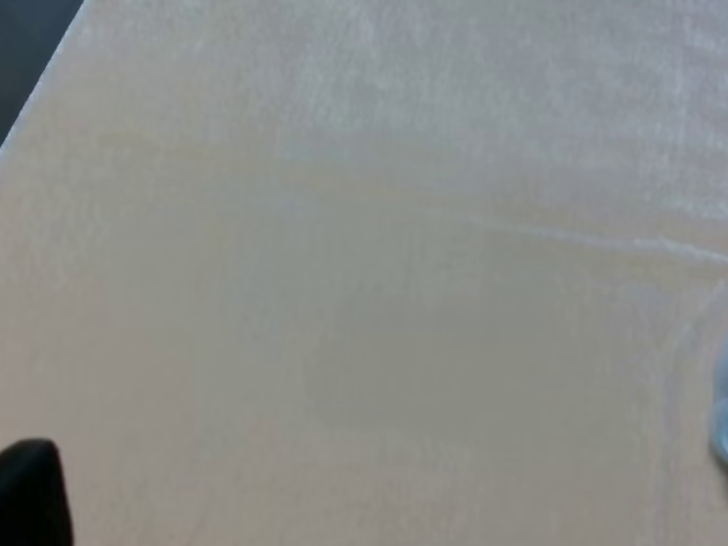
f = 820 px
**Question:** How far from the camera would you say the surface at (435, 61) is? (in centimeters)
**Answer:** 41.5

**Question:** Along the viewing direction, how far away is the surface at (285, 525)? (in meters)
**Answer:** 0.278

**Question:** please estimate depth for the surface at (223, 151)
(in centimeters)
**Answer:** 37.2

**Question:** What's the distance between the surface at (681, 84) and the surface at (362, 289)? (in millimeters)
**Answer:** 202

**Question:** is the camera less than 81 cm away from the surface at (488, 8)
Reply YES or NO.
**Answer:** YES

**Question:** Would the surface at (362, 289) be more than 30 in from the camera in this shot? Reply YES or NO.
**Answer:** NO

